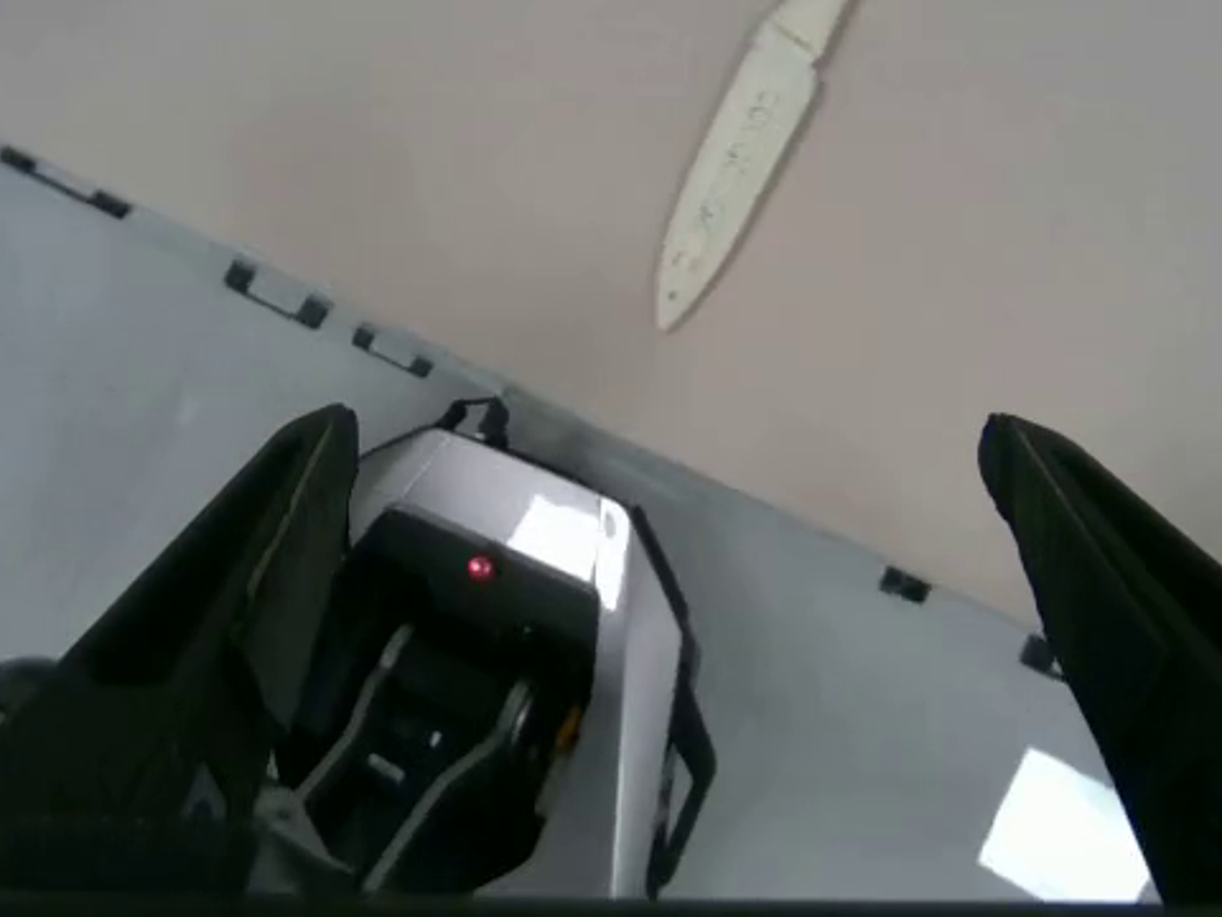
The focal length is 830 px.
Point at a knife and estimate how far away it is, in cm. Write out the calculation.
Location: (737, 174)
Opposite edges: (704, 140), (775, 174)
Size in the image = √((775 − 704)² + (174 − 140)²) = 79 px
Physical size ≈ 2.6 cm
Depth = focal length × physical size / size in the image = 830 × 2.6 / 79 = 27.3 cm
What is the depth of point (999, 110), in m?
0.26
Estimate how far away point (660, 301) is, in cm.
27.9
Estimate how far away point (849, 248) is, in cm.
26.3
